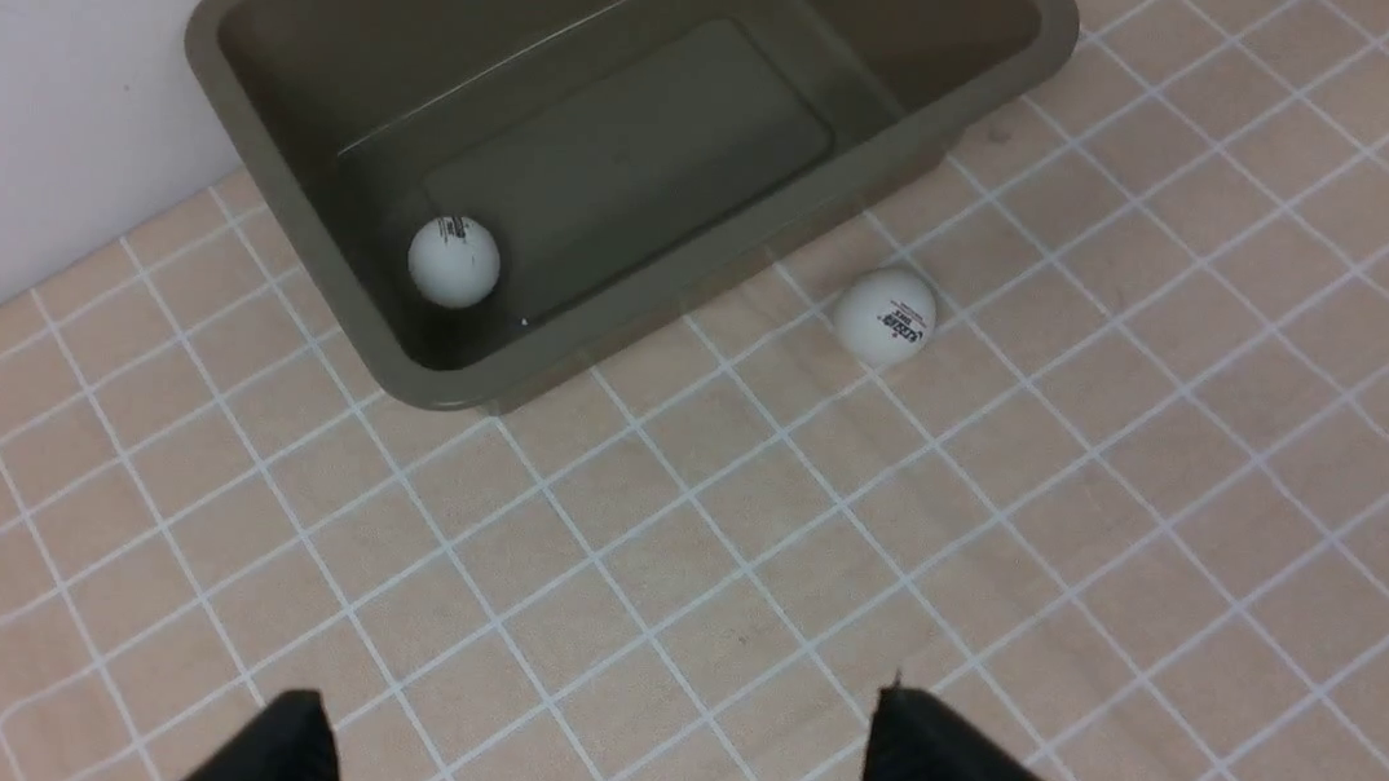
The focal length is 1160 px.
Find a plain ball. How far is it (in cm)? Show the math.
Position in the image: (454, 247)
Edge pixels: (454, 217), (454, 308)
Apparent span = 308 - 217 = 91 px
Actual span ≈ 3.9 cm
Depth = focal length * actual span / apparent span = 1160 * 3.9 / 91 = 49.7 cm
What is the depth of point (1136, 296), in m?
0.513
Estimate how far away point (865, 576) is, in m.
0.469
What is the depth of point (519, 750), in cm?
44.9
